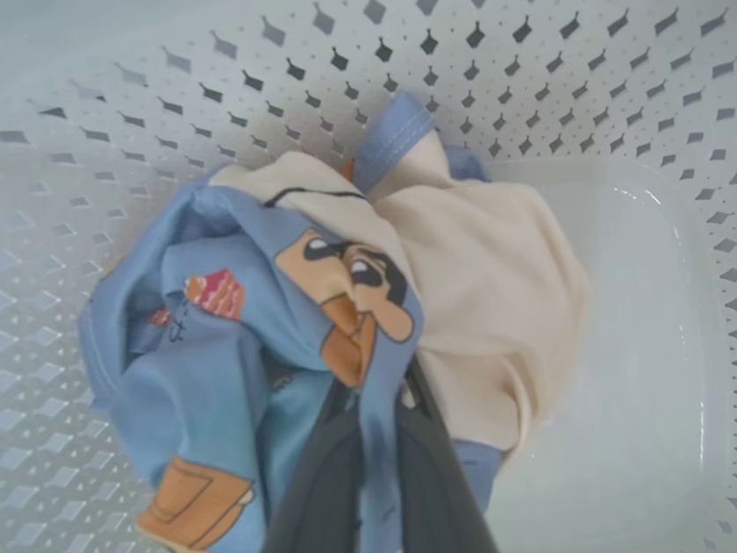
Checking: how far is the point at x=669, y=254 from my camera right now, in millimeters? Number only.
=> 150
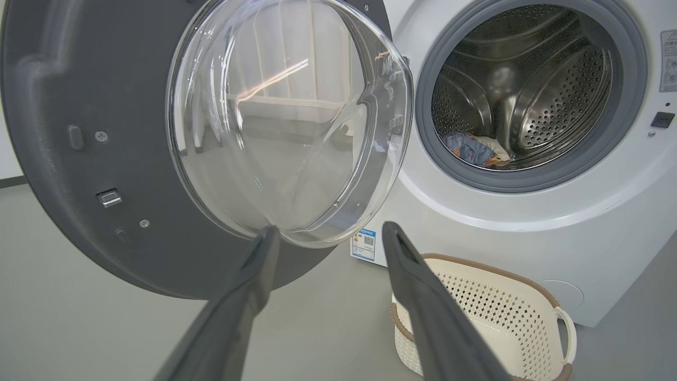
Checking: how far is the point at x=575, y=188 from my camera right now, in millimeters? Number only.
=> 412
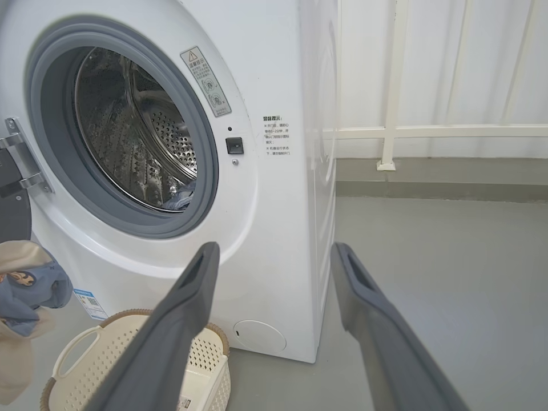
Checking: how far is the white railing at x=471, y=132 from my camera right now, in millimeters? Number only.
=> 984
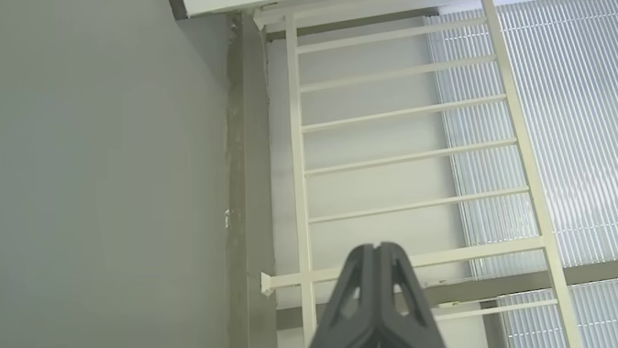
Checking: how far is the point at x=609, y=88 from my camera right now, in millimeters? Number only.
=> 1360
